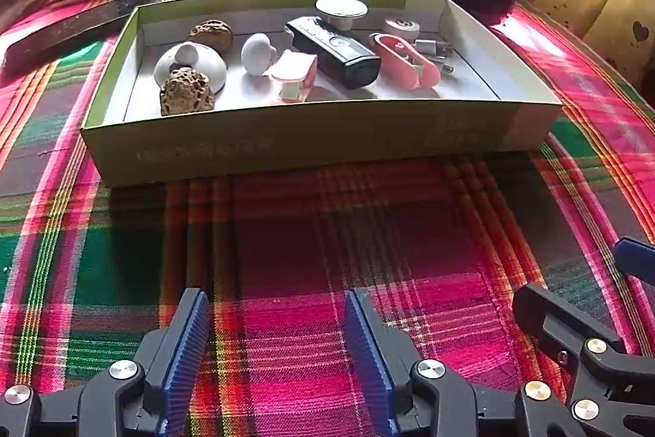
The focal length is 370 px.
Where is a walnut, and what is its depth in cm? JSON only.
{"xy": [186, 90], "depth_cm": 16.2}
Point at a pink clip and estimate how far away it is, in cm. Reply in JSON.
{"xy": [407, 68], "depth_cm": 20.0}
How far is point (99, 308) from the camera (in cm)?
12.5
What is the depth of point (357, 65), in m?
0.19
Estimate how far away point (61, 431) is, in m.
0.06
